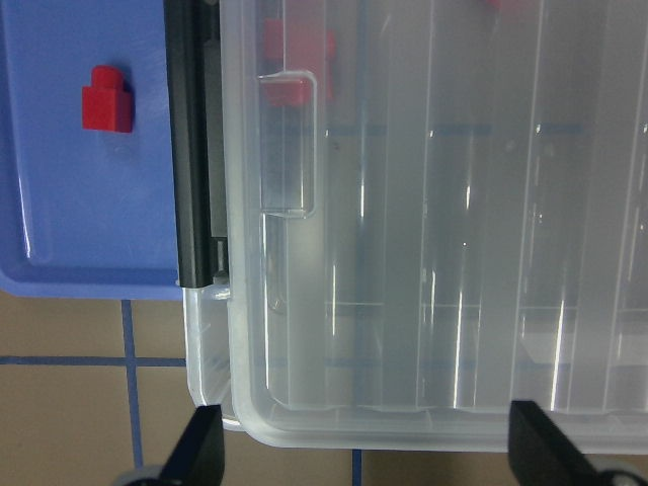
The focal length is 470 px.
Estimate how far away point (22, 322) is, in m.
0.488
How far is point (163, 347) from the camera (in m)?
0.491
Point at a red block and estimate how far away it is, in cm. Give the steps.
Pixel: (106, 105)
Endpoints: (107, 66), (107, 131)
Apparent size = 131 - 66 = 65 px
Physical size: about 5.8 cm
Depth = focal length * physical size / apparent size = 470 * 5.8 / 65 = 41.9 cm
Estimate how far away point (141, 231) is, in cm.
46.6
